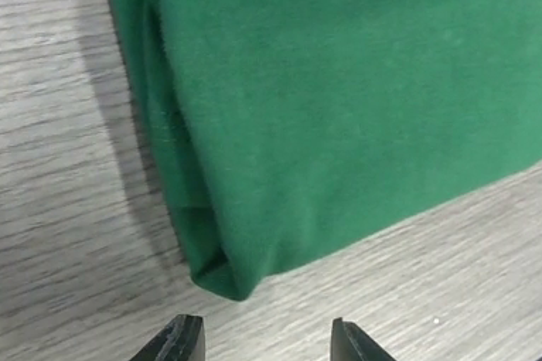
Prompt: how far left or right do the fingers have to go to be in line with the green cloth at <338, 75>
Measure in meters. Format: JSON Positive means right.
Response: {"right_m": 0.020}

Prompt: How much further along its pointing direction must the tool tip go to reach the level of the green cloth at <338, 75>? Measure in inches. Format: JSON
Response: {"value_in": 2.0}

